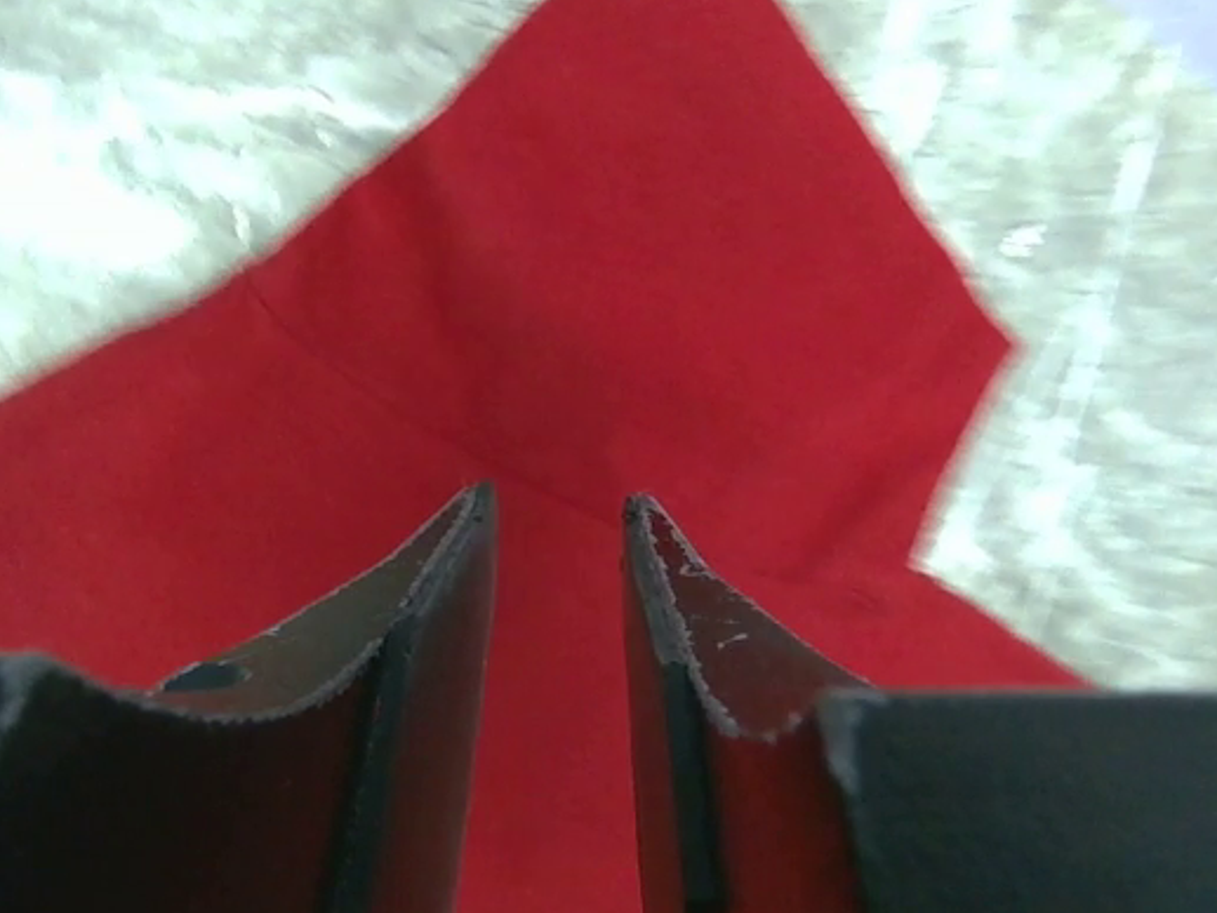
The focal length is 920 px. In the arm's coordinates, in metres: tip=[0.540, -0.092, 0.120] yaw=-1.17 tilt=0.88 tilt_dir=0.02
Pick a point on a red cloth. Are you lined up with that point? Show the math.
Red cloth: at (648, 269)
Spot straight below the gripper: (416, 442)
Offset right in the image ~ 0.065 m
Offset up in the image ~ 0.046 m
Image right, in the arm's axes = (cos(yaw), sin(yaw)) = (cos(-1.17), sin(-1.17)) = (0.390, -0.921)
Image up, in the arm's axes = (-sin(yaw), cos(yaw)) = (0.921, 0.390)
Move = offset right * image right + offset up * image up = 0.065 * (0.390, -0.921) + 0.046 * (0.921, 0.390) = (0.068, -0.042) m
New position = tip + move = (0.540, -0.092) + (0.068, -0.042) = (0.608, -0.134) m
Length of the move = sqrt(0.068**2 + (-0.042)**2) = 0.080 m
Lined up (within 0.02 m)? 0.080 >= 0.02, so no
